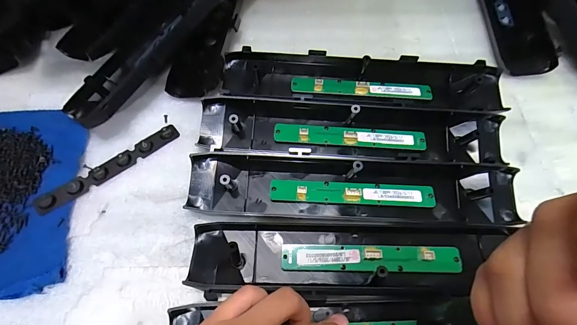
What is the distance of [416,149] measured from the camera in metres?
0.287

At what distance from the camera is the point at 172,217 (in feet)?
0.863

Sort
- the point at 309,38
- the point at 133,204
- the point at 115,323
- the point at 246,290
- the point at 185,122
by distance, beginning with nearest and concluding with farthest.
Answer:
the point at 246,290
the point at 115,323
the point at 133,204
the point at 185,122
the point at 309,38

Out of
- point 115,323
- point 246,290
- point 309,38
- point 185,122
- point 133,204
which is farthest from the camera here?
point 309,38

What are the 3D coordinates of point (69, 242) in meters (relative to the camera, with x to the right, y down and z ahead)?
(-0.177, 0.065, 0.254)

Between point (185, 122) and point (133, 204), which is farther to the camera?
point (185, 122)

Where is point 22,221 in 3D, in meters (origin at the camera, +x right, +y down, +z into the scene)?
(-0.217, 0.048, 0.257)

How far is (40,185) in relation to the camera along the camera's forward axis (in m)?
0.268

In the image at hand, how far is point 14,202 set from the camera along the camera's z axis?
0.261 metres

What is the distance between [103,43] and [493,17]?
16.63 inches

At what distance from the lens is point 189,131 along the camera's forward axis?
0.297 meters

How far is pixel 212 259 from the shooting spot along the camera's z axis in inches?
9.45

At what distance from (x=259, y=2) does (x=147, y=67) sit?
16.9 centimetres

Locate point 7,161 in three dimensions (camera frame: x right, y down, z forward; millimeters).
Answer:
(-235, -1, 263)

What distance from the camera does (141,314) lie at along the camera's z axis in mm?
232

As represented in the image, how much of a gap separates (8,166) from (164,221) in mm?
138

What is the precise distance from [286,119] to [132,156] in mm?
145

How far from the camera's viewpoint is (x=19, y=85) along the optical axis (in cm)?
31.6

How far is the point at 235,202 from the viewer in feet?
0.872

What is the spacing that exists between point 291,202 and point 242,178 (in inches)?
1.88

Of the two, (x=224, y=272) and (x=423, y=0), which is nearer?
(x=224, y=272)

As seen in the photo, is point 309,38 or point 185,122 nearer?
point 185,122

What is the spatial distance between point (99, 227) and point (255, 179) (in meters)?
0.134
